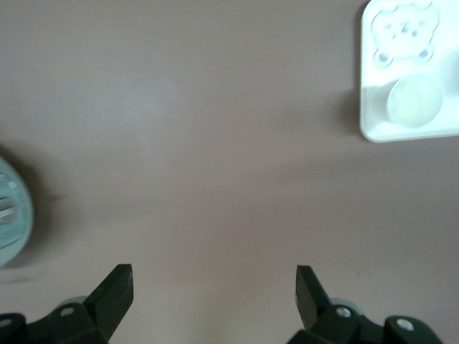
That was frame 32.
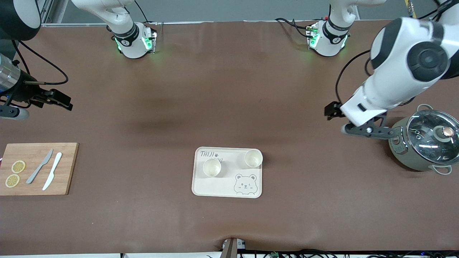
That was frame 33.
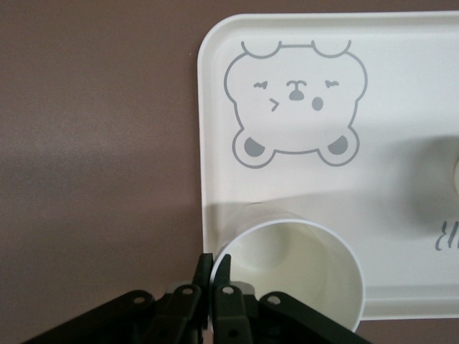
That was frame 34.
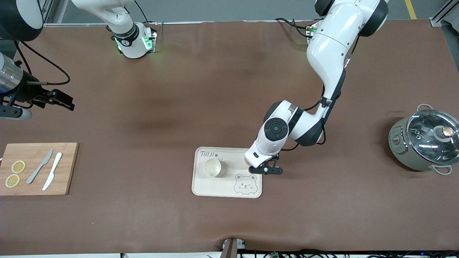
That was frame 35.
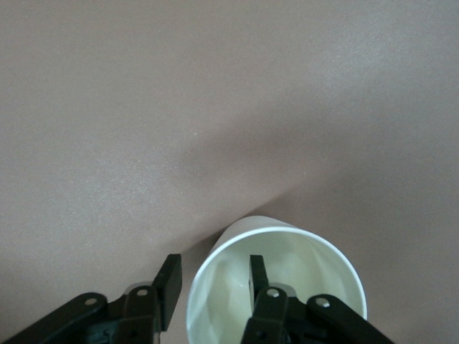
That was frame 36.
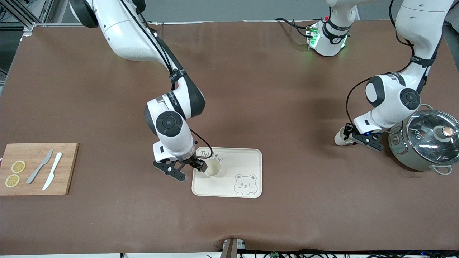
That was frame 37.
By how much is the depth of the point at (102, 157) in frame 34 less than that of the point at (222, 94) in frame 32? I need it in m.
0.25 meters
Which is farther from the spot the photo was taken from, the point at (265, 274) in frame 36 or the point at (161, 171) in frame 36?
the point at (161, 171) in frame 36
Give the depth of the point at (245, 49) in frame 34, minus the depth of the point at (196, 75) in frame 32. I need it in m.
-0.26 meters
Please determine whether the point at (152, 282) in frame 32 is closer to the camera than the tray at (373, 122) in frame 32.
no
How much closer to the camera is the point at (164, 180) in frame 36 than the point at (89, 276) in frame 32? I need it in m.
0.35 meters
